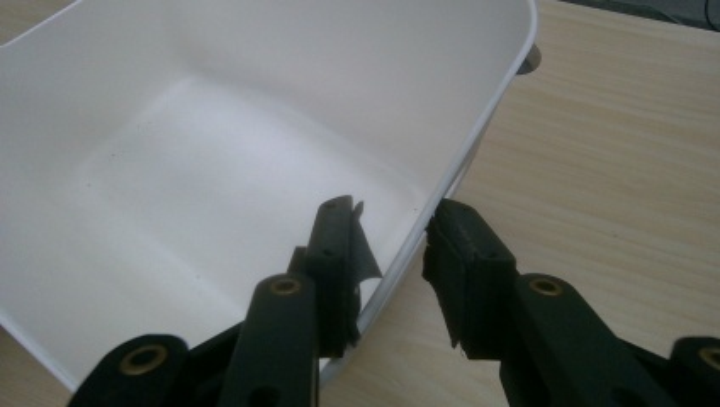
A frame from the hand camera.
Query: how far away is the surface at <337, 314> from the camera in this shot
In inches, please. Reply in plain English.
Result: The surface at <337, 314> is at a depth of 3.0 in.
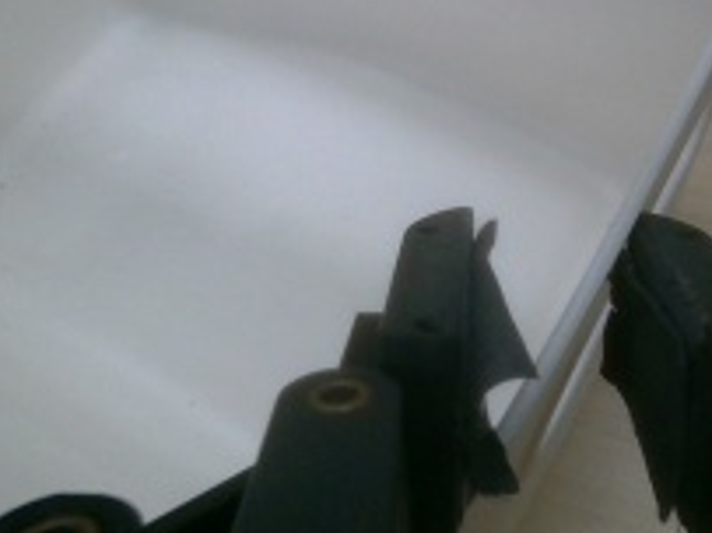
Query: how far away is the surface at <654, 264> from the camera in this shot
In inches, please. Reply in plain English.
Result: The surface at <654, 264> is at a depth of 3.3 in.
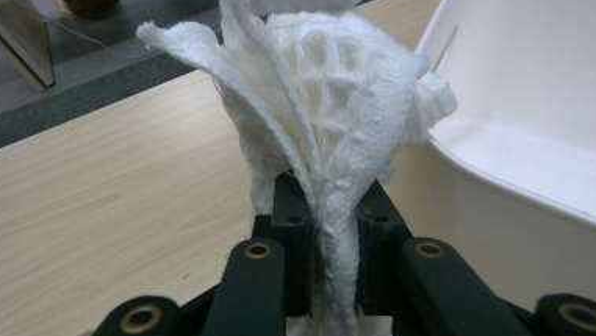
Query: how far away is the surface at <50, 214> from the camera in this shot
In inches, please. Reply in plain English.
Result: The surface at <50, 214> is at a depth of 10.6 in.
